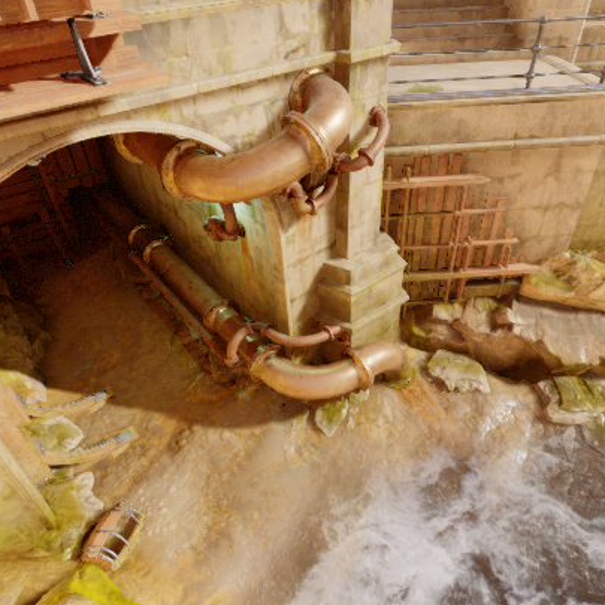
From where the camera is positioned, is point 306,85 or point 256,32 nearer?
point 256,32

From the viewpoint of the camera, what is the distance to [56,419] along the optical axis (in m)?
8.46

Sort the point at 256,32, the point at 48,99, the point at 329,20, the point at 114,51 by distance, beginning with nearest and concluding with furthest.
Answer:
the point at 48,99, the point at 114,51, the point at 256,32, the point at 329,20

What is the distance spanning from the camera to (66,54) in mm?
3854

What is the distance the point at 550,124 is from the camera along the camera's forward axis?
7.09m

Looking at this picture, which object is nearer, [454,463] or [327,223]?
[327,223]

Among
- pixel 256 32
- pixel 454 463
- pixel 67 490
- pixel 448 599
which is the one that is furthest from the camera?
pixel 454 463

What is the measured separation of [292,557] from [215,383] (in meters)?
3.13

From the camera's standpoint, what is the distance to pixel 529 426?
26.9 ft

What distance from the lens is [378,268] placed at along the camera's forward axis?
762 centimetres

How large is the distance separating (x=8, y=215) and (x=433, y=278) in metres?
10.4

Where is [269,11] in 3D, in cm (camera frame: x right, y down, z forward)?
(-34, -307, 490)

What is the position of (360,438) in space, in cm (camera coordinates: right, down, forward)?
(99, 224, 803)

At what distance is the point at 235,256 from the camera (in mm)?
8348

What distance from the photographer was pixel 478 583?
22.5 feet

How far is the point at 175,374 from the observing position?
9.12 metres

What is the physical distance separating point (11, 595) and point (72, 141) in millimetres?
5213

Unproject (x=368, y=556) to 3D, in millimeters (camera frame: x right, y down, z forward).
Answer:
(952, 3597, 6955)

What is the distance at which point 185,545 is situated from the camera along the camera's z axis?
6740mm

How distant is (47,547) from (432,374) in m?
6.39

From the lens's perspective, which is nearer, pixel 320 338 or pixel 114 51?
pixel 114 51

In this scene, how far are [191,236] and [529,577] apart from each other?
812 centimetres

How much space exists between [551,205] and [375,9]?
4.62 m
